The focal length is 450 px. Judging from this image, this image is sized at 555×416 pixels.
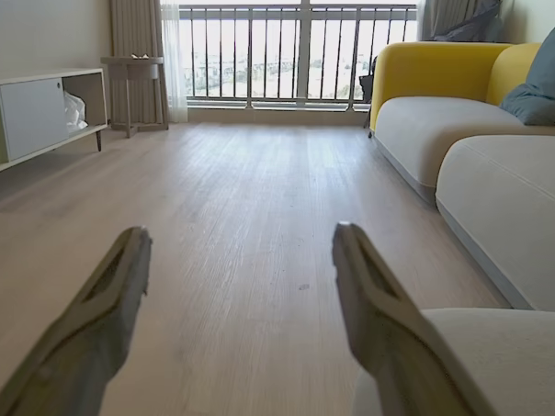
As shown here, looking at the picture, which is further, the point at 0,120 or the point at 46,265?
the point at 0,120

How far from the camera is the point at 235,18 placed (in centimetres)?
338.6

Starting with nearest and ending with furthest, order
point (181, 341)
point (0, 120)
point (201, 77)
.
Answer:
point (181, 341) < point (0, 120) < point (201, 77)

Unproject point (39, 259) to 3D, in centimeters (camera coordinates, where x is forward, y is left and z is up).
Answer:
(132.7, 71.2, -15.6)

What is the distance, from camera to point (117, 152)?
98.50 inches

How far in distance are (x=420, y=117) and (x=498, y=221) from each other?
0.841m

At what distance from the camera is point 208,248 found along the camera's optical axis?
1.423 meters

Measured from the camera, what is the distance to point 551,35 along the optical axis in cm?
177.7

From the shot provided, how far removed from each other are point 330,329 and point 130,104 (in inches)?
95.88

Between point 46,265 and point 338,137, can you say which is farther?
point 338,137

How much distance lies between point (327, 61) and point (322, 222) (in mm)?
2167

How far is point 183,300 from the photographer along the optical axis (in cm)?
115.2

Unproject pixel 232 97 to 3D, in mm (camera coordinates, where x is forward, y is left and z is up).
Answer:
(3555, 363, 879)

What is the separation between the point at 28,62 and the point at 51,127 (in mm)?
632

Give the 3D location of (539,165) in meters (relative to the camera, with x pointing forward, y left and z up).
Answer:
(1.120, -0.615, 0.102)

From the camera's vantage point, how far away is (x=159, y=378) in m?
0.903

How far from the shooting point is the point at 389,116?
2346 mm

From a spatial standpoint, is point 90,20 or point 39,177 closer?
point 39,177

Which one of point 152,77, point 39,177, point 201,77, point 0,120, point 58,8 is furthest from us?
point 201,77

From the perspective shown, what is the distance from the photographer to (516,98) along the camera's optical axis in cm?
181.6

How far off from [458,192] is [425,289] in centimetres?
35.1

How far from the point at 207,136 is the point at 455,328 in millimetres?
2564

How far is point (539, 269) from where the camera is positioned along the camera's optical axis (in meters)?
0.990
